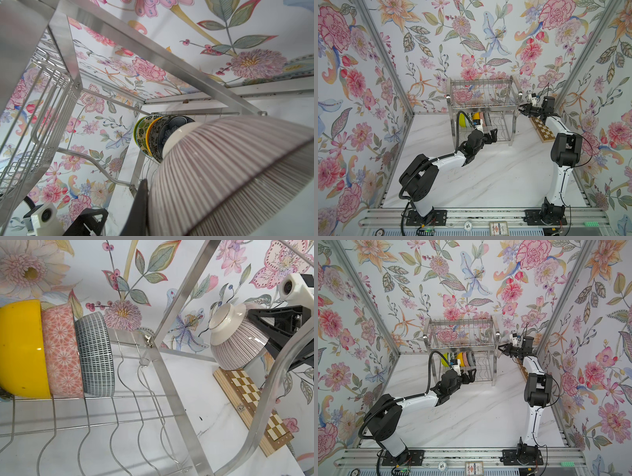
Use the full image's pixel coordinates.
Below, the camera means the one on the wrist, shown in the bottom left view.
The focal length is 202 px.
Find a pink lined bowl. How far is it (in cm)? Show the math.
Location: (236, 346)
Endpoints: (209, 342), (258, 329)
Apparent size = sqrt((258 - 209)^2 + (342 - 329)^2) = 51 px
True size ≈ 7.1 cm
Distance = focal length * true size / apparent size = 202 * 7.1 / 51 = 28.1 cm
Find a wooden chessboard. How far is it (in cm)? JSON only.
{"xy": [248, 392], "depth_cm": 56.2}
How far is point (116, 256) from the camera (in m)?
0.381
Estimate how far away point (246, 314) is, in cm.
29.3
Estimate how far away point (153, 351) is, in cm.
39.7
